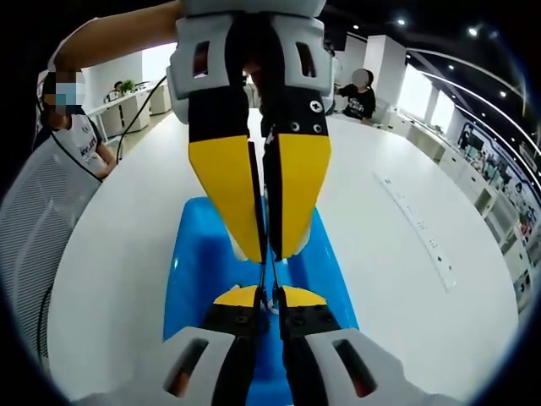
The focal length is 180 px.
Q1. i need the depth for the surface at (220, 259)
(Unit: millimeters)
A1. 170mm

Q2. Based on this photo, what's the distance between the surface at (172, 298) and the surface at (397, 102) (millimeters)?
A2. 4629mm

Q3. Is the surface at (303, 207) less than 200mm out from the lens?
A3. yes

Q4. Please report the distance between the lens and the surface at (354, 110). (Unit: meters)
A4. 1.67m

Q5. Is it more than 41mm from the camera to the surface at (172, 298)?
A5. yes

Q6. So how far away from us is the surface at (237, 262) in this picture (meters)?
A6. 0.17m

